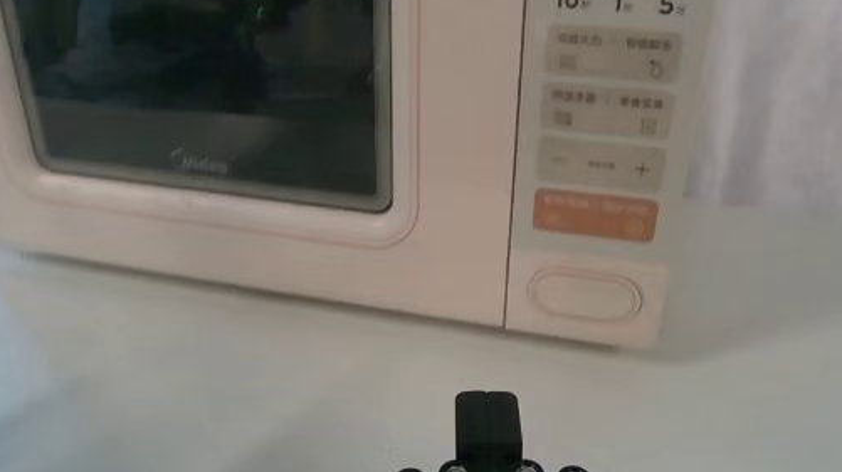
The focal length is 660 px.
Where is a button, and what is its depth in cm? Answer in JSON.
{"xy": [587, 293], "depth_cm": 33.7}
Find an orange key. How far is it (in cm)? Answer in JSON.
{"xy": [597, 217], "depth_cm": 32.0}
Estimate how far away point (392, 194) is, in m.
0.35
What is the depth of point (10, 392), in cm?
32.1
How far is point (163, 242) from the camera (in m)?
0.39
